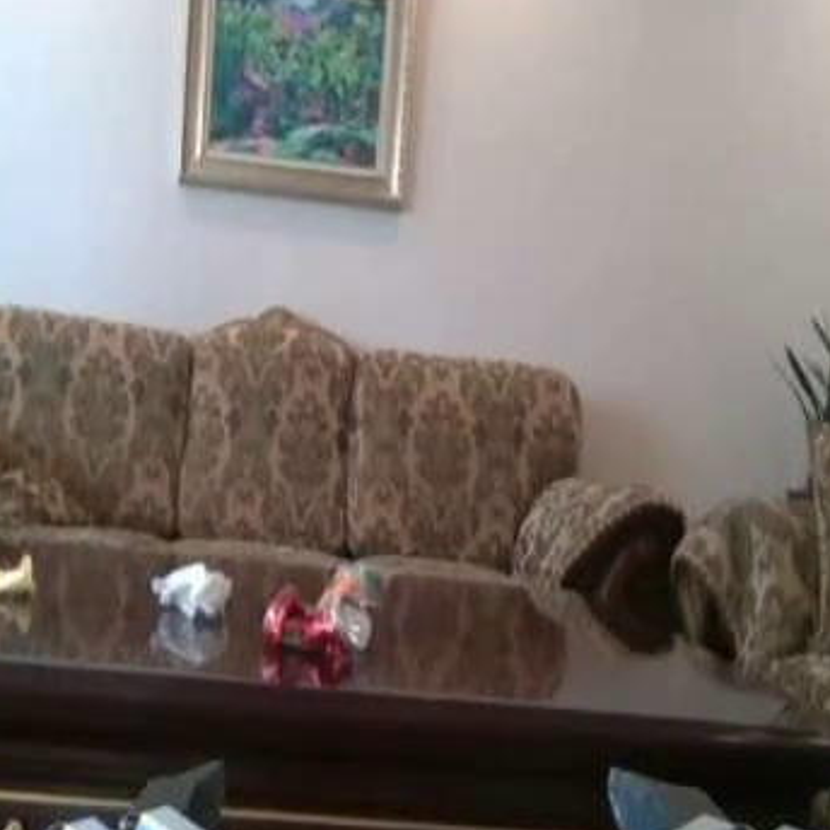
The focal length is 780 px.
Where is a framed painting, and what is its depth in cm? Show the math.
Pixel: (302, 39)
Edge pixels: (189, 65), (412, 79)
Span in pixels = sqrt((412 - 189)**2 + (79 - 65)**2) = 223 px
Real span ~ 79.3 cm
Depth = focal length * real span / span in pixels = 780 * 79.3 / 223 = 277.4 cm
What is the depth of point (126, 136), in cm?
277.7
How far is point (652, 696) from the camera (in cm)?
83.7
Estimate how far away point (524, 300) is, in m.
2.85
